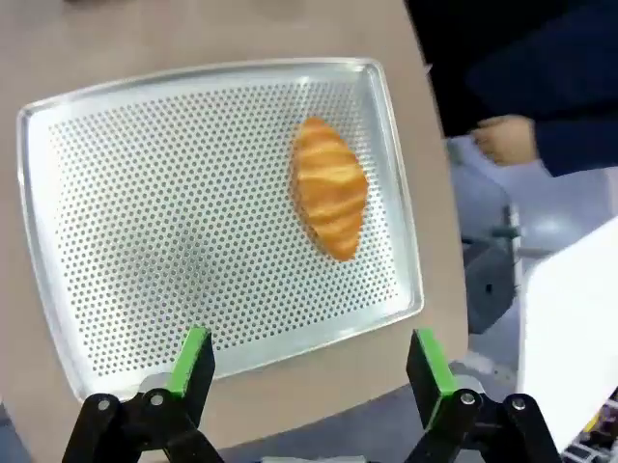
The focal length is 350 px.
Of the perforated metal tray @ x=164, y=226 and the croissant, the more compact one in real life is the croissant.
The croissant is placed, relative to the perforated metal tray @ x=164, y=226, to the right in this shot.
